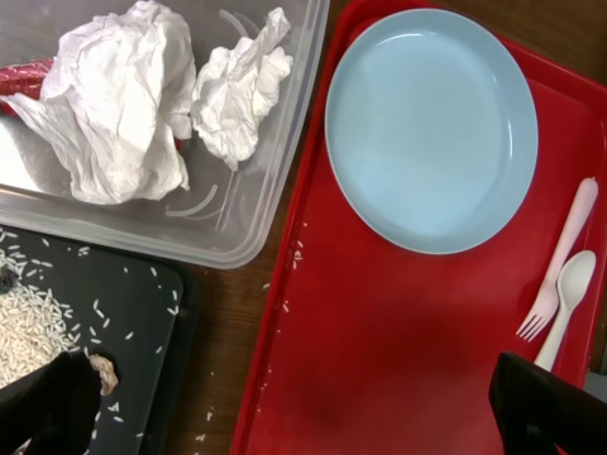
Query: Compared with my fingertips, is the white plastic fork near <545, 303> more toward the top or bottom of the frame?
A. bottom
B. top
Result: B
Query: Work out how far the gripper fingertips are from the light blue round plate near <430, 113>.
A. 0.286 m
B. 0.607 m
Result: A
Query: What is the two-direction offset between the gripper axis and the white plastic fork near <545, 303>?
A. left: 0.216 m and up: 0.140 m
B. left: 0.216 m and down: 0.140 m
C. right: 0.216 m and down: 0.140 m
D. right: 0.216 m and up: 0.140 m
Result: C
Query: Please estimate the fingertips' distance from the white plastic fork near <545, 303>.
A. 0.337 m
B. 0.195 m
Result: A
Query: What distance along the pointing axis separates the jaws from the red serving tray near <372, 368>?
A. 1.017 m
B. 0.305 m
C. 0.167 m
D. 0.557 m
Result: C
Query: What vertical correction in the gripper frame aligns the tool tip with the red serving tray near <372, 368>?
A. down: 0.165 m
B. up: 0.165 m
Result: A
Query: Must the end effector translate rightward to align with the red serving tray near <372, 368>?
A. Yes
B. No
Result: A
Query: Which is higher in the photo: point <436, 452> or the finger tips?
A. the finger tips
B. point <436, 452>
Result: A
